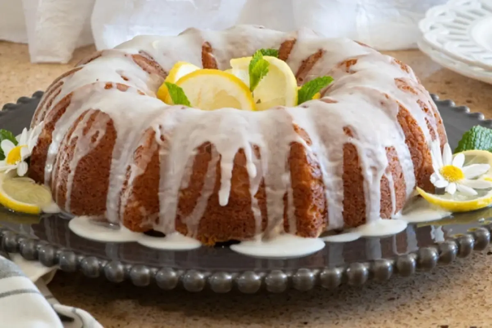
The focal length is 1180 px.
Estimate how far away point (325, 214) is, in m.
0.686
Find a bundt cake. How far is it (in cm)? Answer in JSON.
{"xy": [235, 146], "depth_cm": 67.3}
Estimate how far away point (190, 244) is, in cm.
67.1
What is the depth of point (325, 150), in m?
0.687
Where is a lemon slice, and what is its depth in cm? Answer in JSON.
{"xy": [215, 90], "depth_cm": 73.4}
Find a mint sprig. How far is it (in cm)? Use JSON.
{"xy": [257, 69], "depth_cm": 74.0}
